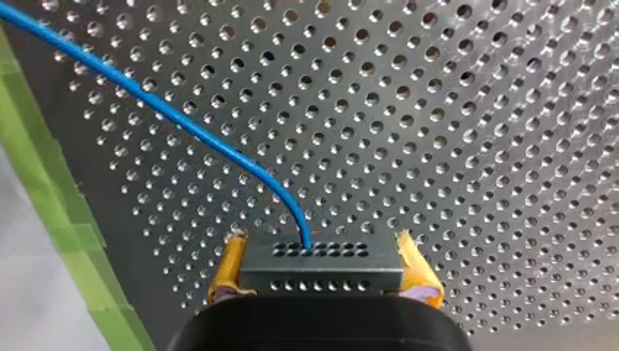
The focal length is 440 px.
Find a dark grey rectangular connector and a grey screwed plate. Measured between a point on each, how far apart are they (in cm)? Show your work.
Dark grey rectangular connector: pixel (351, 265), depth ≈ 11.1 cm
Grey screwed plate: pixel (422, 110), depth ≈ 29.2 cm
Offset in the image plane ≈ 9.5 cm
Depth offset = 29.2 - 11.1 = 18.1 cm
Straight-line distance = sqrt(offset in the image plane^2 + depth offset^2) = sqrt(9.5^2 + 18.1^2) = 20.4 cm
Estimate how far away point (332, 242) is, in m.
0.12
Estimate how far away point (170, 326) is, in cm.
40.6
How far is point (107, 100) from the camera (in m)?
0.30
